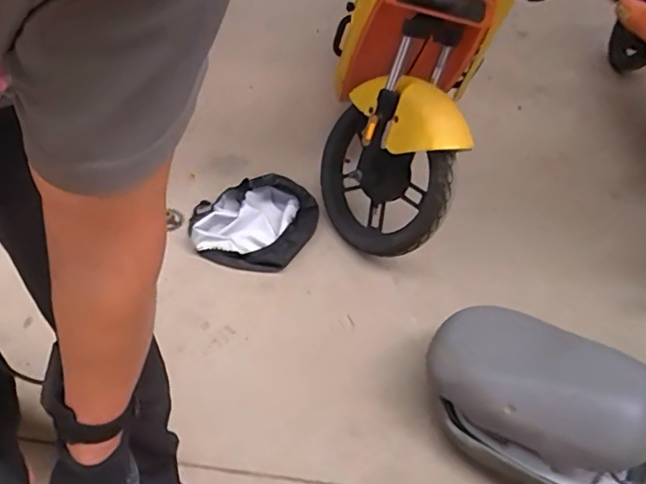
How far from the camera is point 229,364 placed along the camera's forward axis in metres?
1.136

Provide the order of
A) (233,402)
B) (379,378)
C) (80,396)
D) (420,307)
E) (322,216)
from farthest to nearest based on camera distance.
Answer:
(322,216), (420,307), (379,378), (233,402), (80,396)

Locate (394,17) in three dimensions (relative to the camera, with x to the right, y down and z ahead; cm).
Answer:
(15.4, -49.9, 122.6)

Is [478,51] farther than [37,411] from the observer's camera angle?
Yes

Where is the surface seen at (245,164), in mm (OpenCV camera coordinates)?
(-258, -254, 1755)

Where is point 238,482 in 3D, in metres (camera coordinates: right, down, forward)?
(-0.155, 0.432, 0.981)

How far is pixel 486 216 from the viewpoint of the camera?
5.443ft

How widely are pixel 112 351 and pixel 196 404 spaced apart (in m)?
0.712

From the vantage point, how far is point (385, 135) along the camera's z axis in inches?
49.55

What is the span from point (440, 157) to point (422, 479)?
644 millimetres

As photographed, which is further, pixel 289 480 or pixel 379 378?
pixel 379 378

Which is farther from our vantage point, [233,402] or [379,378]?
[379,378]

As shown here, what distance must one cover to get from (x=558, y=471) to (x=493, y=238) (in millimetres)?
747

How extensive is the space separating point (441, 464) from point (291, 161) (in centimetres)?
99.4

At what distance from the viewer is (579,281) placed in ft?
4.923

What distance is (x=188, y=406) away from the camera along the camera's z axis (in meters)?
1.027

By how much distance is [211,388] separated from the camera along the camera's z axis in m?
1.071

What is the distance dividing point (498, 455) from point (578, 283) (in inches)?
25.60

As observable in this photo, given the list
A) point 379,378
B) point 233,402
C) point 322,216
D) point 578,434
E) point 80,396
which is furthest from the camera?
point 322,216

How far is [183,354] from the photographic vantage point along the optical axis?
1.097m

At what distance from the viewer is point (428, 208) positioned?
1.255 metres

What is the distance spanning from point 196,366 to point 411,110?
70.8cm

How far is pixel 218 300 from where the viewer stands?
1.255m
